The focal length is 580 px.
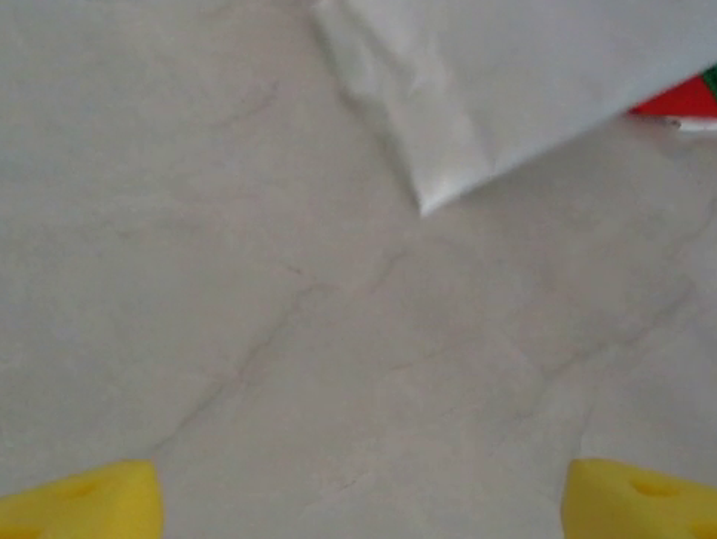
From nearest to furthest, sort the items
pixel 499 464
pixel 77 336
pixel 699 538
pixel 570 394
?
pixel 699 538
pixel 77 336
pixel 499 464
pixel 570 394

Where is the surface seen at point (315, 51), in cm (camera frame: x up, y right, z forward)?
(15.2, -3.0, 40.5)

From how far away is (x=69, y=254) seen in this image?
0.288 meters

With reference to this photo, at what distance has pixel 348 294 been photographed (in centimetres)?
32.3

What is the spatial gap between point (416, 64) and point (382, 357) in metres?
0.203

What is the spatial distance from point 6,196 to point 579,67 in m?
0.323

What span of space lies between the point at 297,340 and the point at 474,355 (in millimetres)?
100

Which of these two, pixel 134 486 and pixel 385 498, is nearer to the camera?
pixel 134 486

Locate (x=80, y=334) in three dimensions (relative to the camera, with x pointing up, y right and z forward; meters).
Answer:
(-0.031, -0.130, 0.272)

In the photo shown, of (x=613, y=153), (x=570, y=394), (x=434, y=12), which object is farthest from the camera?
(x=613, y=153)

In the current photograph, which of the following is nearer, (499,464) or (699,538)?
(699,538)

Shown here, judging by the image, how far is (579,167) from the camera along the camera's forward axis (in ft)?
1.404

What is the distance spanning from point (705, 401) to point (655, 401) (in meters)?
0.039

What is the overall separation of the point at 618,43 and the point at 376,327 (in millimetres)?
214

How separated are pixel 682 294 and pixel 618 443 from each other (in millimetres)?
130

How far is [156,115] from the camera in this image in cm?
34.1

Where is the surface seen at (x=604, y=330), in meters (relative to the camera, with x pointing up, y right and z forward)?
(-0.038, 0.154, 0.363)

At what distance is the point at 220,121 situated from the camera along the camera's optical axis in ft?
1.158

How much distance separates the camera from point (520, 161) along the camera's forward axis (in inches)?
14.19

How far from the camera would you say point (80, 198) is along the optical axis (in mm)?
303

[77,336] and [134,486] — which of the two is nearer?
[134,486]

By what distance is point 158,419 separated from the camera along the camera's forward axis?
26.4 cm

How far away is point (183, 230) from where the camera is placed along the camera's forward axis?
12.26 inches
